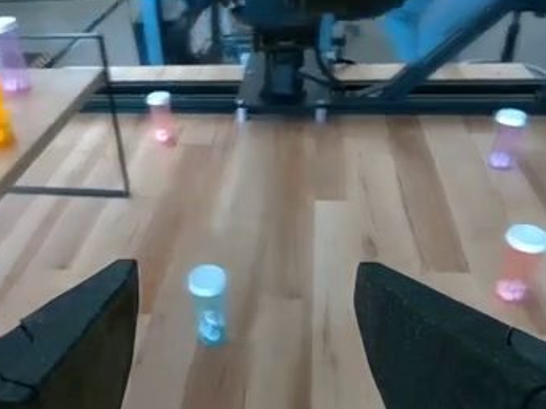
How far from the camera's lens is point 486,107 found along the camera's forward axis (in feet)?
2.303

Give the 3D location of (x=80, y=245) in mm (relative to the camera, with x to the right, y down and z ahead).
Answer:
(-192, 41, 493)

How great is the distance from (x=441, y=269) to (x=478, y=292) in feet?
0.113

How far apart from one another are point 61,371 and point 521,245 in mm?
402

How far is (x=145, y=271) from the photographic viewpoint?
0.464m

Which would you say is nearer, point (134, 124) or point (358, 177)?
point (358, 177)

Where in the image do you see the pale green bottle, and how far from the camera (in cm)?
[206,301], 36.8 cm

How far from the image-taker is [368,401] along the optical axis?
1.189 ft

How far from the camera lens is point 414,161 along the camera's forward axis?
24.21 inches

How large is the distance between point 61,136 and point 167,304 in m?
0.368

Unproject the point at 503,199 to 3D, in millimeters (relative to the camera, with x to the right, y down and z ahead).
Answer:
(231, -5, 551)

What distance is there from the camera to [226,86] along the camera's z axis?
0.756m

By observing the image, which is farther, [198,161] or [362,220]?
[198,161]

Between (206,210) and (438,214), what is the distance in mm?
233

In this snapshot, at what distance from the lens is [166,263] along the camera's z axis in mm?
474

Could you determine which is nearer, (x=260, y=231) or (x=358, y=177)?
(x=260, y=231)

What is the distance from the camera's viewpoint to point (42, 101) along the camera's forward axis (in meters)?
0.418

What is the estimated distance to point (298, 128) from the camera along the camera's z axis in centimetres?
68.7
